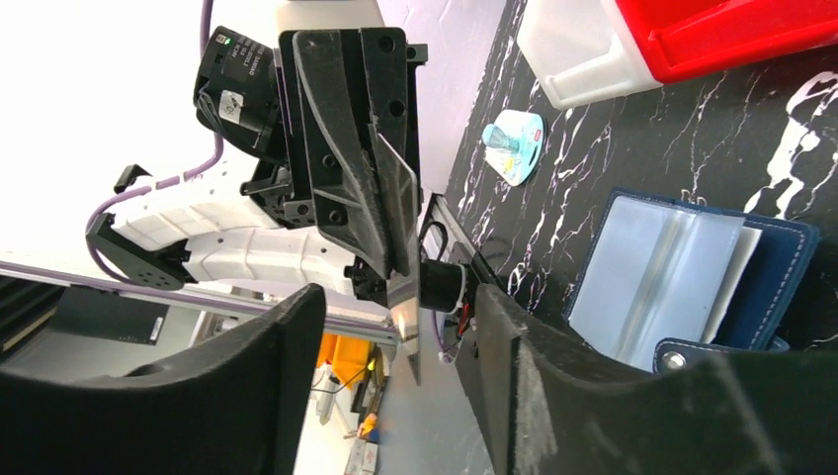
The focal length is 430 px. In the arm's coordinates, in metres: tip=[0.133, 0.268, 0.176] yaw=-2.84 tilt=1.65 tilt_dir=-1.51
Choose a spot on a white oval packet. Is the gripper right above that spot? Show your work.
White oval packet: at (513, 138)
Spot straight below the gripper: (666, 354)
Error right in the image ≈ -0.050 m
Error up in the image ≈ 0.365 m
Image right, in the arm's axes = (cos(yaw), sin(yaw)) = (cos(-2.84), sin(-2.84)) = (-0.955, -0.297)
Image up, in the arm's axes = (-sin(yaw), cos(yaw)) = (0.297, -0.955)
Move = error right * image right + error up * image up = -0.050 * (-0.955, -0.297) + 0.365 * (0.297, -0.955) = (0.156, -0.334) m
Target = tip + move = (0.133, 0.268) + (0.156, -0.334) = (0.289, -0.066) m
Distance to move = sqrt(0.156^2 + (-0.334)^2) = 0.369 m
Lined up (within 0.02 m)? 0.369 >= 0.02, so no
